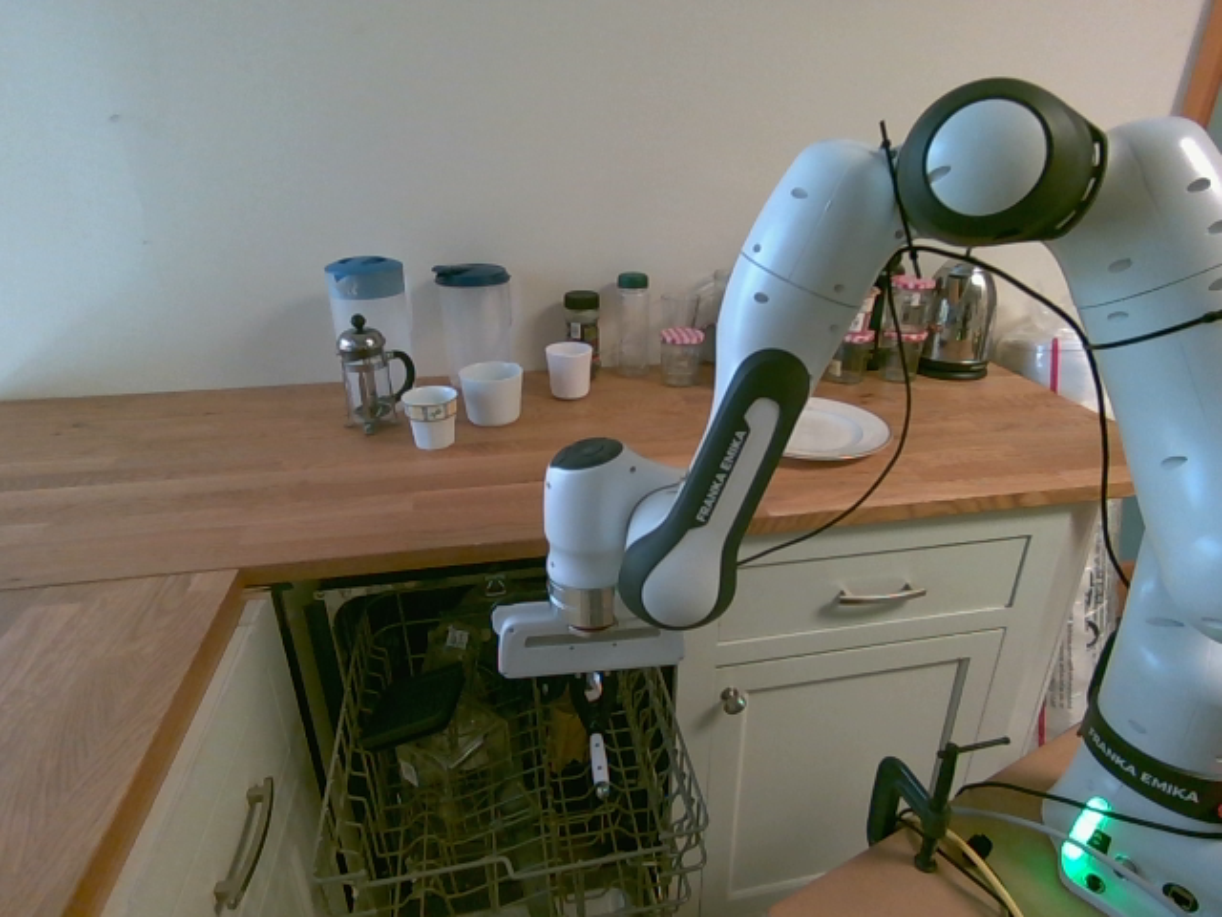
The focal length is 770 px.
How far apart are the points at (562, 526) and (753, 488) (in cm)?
19.6
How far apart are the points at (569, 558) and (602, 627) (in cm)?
9.4
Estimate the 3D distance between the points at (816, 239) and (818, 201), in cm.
2.8
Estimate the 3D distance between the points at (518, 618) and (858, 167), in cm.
51.3
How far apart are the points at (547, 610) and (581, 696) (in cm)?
11.9
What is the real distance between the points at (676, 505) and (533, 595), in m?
0.230
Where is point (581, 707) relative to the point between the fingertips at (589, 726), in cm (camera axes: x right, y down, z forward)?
-0.8, -3.0, -2.7
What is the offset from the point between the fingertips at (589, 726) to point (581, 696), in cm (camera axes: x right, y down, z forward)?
-0.7, -4.5, -3.4
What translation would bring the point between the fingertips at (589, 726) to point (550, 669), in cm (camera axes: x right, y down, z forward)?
-3.8, -8.2, -6.2
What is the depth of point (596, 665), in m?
0.813
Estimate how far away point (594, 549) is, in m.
0.723
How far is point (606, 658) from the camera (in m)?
0.810
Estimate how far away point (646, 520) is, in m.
0.682
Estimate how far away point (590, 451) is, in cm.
71.9
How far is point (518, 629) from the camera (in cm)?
78.3
